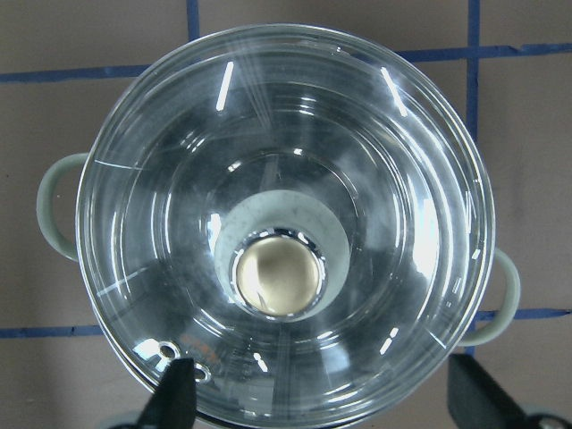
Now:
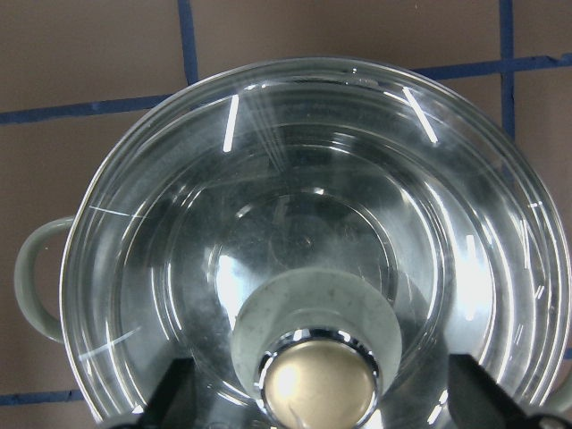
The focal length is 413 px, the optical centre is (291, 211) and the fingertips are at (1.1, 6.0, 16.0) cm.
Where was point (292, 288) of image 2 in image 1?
[264, 205]
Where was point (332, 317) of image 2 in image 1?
[293, 224]
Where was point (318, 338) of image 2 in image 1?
[280, 235]
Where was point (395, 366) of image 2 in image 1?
[343, 274]
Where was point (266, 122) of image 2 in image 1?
[254, 79]
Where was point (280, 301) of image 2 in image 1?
[254, 216]
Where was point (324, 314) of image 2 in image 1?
[287, 221]
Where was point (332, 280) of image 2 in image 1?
[295, 200]
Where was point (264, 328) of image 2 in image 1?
[240, 237]
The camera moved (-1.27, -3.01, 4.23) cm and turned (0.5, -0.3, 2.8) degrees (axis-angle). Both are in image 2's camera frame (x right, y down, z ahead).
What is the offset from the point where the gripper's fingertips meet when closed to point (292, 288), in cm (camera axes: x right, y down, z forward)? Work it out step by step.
Same point in image 1: (264, 205)
Lens distortion: small
With the camera's turn undone = (264, 205) rotated by (-0.5, 0.3, -2.8) degrees = (266, 210)
Parallax in y = 210 - 288 = -78 px
Pixels from centre = 210 - 211 = -1 px
Depth = (focal length * move down - pixels from centre * move ahead) / parallax = (413 * (-3.01) - (-1) * 4.23) / (-78) = (-1243.13 - (-4.23)) / (-78) = -1238.9 / (-78) = 15.9 cm
Right of the camera = (x - centre x) * depth / focal length = (292 - 291) * 15.9 / 413 = 0.0 cm
Down from the camera = (y - centre y) * depth / focal length = (288 - 211) * 15.9 / 413 = 3.0 cm
Offset = (right, down, depth) - fingertips = (0.0, 3.0, 15.9) - (1.1, 6.0, 16.0) = (-1.1, -3.0, -0.1) cm
Would closing now pinch that exact spot? no
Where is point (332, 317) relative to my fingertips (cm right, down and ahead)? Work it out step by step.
Same point in image 1: (293, 224)
Lens distortion: small
With the camera's turn undone = (293, 224) rotated by (-0.5, 0.3, -2.8) degrees = (296, 227)
Parallax in y = 227 - 317 = -90 px
Pixels from centre = 227 - 211 = 16 px
Depth = (focal length * move down - pixels from centre * move ahead) / parallax = (413 * (-3.01) - 16 * 4.23) / (-90) = (-1243.13 - 67.68) / (-90) = -1310.81 / (-90) = 14.6 cm
Right of the camera = (x - centre x) * depth / focal length = (332 - 291) * 14.6 / 413 = 1.4 cm
Down from the camera = (y - centre y) * depth / focal length = (317 - 211) * 14.6 / 413 = 3.7 cm
Offset = (right, down, depth) - fingertips = (1.4, 3.7, 14.6) - (1.1, 6.0, 16.0) = (0.3, -2.3, -1.4) cm
Would closing now pinch that exact spot? no
